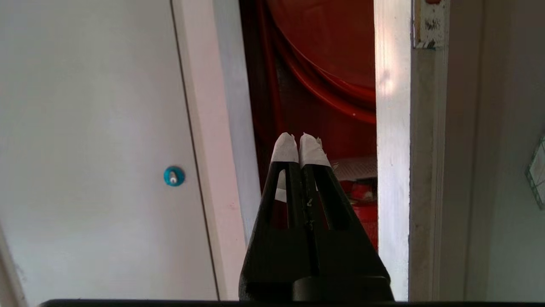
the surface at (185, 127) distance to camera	625 mm
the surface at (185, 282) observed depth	696 mm
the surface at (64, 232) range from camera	648 mm
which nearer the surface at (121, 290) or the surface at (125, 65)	the surface at (125, 65)
